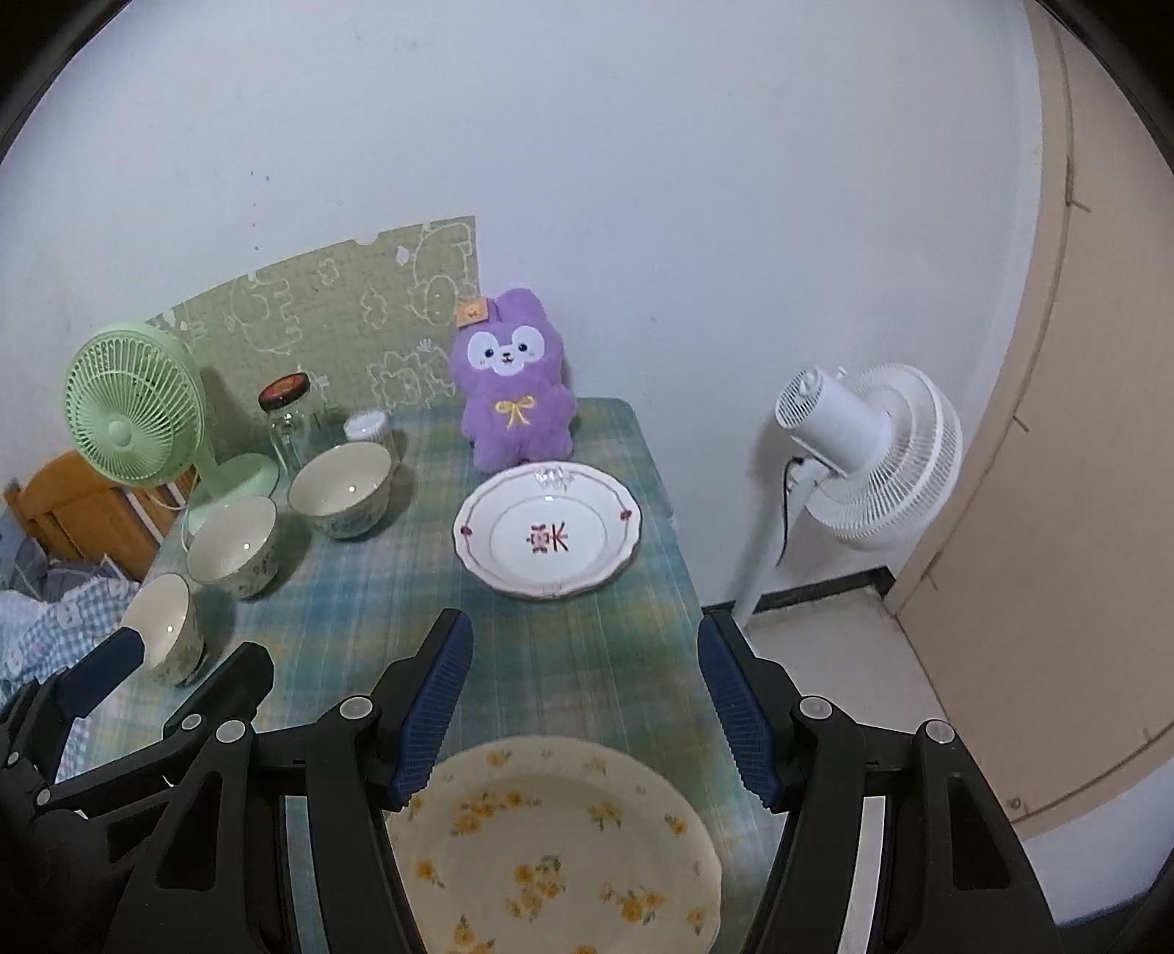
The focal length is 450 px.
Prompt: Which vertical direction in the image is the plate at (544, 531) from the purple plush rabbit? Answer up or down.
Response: down

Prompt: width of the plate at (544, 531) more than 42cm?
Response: no

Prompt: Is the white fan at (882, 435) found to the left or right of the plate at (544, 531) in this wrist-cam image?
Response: right

